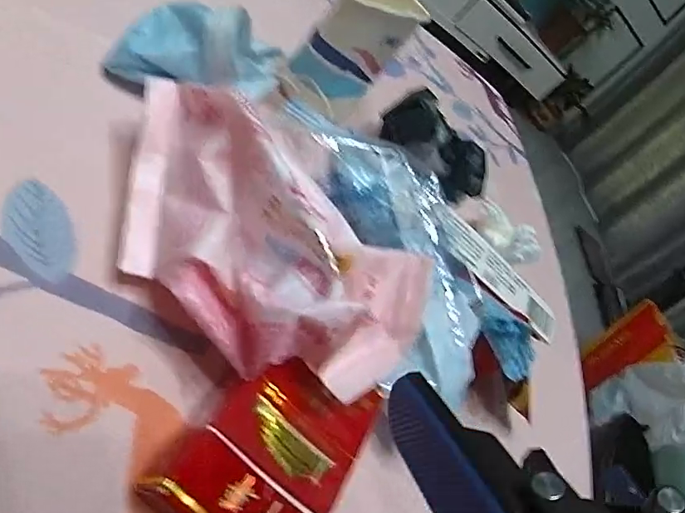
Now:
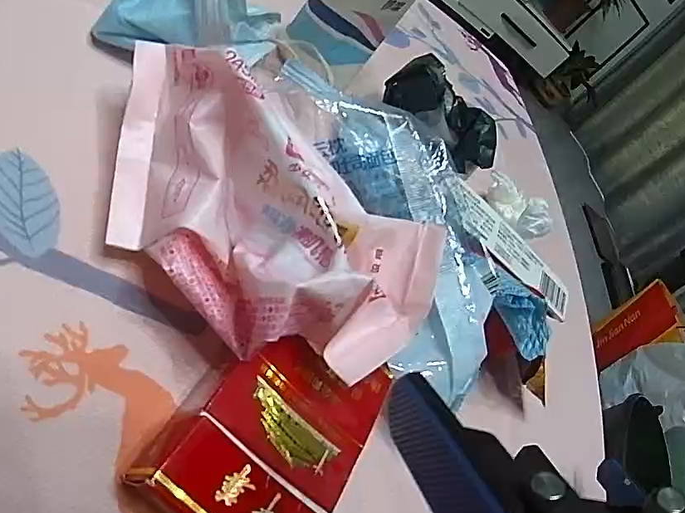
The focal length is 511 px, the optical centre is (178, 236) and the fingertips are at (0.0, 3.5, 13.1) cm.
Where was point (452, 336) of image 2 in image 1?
[440, 358]
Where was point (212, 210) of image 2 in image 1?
[219, 241]
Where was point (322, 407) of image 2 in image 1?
[318, 423]
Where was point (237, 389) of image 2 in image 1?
[240, 406]
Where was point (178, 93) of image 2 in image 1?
[188, 129]
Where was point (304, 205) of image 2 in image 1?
[304, 238]
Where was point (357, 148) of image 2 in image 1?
[353, 182]
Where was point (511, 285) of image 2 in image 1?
[497, 310]
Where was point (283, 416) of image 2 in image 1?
[282, 431]
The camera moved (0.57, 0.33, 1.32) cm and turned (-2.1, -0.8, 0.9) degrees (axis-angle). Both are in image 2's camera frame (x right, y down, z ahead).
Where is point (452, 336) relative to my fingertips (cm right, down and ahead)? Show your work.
In image 1: (440, 358)
Lens distortion: too large to triangulate
Depth ≈ 17.5 cm
Right of the camera ≈ 10.7 cm
Down from the camera ≈ 3.9 cm
From the fingertips = (right, down, depth) − fingertips = (10.7, 3.9, 17.5) − (0.0, 3.5, 13.1) = (10.7, 0.4, 4.4) cm
Between the fingers? no
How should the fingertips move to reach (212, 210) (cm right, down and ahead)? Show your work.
In image 1: (219, 241)
Lens distortion: small
Without the rotation = (219, 241) rotated by (2.1, 0.8, -0.9) degrees = (226, 222)
Shift in x = 226 − 212 = 14 px
Pixels from centre = 226 − 178 = 48 px
Depth = (focal length × move right − pixels from centre × move ahead) / shift = (511 × 0.57 − 48 × 1.32) / 14 = (291.27 − 63.36) / 14 = 227.91 / 14 = 16.3 cm
Right of the camera = (x − centre x) × depth / focal length = (212 − 178) × 16.3 / 511 = 1.1 cm
Down from the camera = (y − centre y) × depth / focal length = (210 − 236) × 16.3 / 511 = -0.8 cm
From the fingertips = (right, down, depth) − fingertips = (1.1, -0.8, 16.3) − (0.0, 3.5, 13.1) = (1.1, -4.3, 3.2) cm
Between the fingers? no
